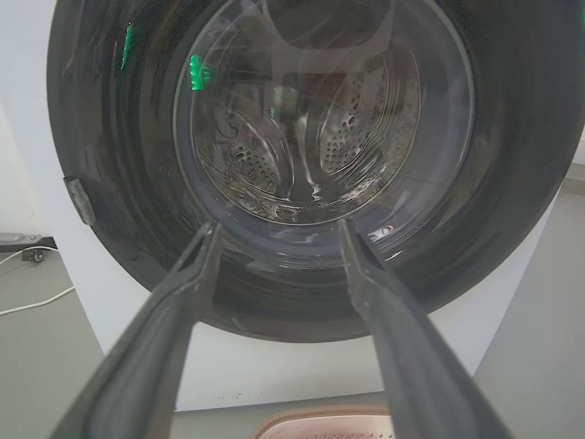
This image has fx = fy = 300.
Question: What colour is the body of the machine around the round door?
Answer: White

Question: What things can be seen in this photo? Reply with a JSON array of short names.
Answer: ["front-loading washing machine", "round machine door", "metal drum", "gripper fingers", "pink plastic object", "white cable"]

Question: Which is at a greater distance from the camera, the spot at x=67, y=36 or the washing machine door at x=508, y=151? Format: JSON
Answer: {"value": "washing machine door at x=508, y=151"}

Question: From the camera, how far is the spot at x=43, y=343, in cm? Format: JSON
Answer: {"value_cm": 66.8}

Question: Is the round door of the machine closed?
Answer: Yes, the round door is closed.

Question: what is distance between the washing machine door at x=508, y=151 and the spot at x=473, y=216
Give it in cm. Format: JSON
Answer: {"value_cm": 7.5}

